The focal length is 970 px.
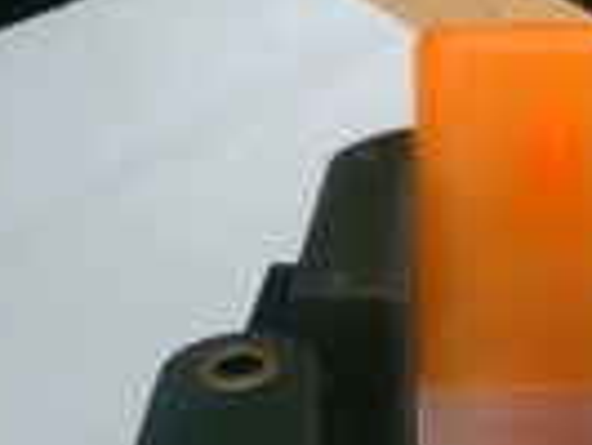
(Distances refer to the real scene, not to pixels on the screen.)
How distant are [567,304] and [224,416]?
38 mm

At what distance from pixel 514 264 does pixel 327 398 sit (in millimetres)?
27

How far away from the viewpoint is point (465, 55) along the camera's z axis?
88mm

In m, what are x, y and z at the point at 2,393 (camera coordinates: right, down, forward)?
(-0.096, 0.057, 0.351)

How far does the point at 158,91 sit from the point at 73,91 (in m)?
0.041

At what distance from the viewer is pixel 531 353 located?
0.091m

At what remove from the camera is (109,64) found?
491 millimetres

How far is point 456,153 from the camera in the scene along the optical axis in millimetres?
89

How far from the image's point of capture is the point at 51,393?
1.137ft

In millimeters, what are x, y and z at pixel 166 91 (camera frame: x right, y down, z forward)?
(-58, -62, 467)

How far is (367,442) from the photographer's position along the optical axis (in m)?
0.077

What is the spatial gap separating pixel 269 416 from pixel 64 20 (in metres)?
0.490

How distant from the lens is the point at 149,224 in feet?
1.316

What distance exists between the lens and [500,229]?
9.0 centimetres

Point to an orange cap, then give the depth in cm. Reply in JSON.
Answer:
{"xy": [545, 295], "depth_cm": 9.0}

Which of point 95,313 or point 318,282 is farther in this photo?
point 95,313

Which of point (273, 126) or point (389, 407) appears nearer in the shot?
point (389, 407)
